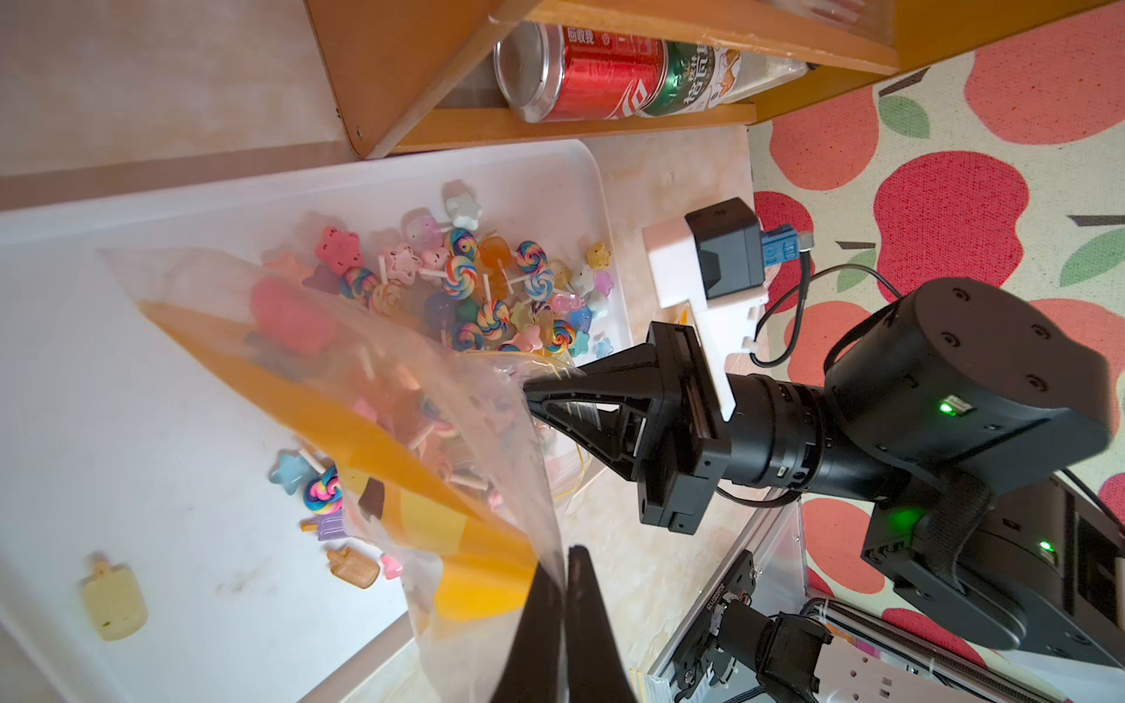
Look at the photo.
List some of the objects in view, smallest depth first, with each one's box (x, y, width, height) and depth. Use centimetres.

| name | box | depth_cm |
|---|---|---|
| white plastic tray | [0, 141, 610, 562] | 17.4 |
| star charm | [264, 252, 48, 33] | 20.7 |
| star charm | [269, 453, 50, 42] | 21.5 |
| colorful swirl lollipop charm | [304, 466, 39, 49] | 21.8 |
| colorful swirl lollipop charm | [339, 267, 38, 34] | 22.5 |
| red soda can | [494, 23, 173, 99] | 22.7 |
| colorful swirl lollipop charm | [368, 281, 35, 37] | 23.2 |
| wooden shelf | [392, 103, 364, 50] | 23.8 |
| colorful swirl lollipop charm | [443, 255, 34, 45] | 25.6 |
| colorful swirl lollipop charm | [452, 322, 33, 30] | 26.1 |
| colorful swirl lollipop charm | [446, 228, 32, 37] | 26.5 |
| colorful swirl lollipop charm | [476, 300, 34, 41] | 27.2 |
| colorful swirl lollipop charm | [516, 240, 32, 34] | 29.5 |
| green can | [642, 41, 74, 76] | 30.1 |
| colorful swirl lollipop charm | [523, 269, 31, 33] | 30.2 |
| colorful swirl lollipop charm | [544, 319, 31, 35] | 31.6 |

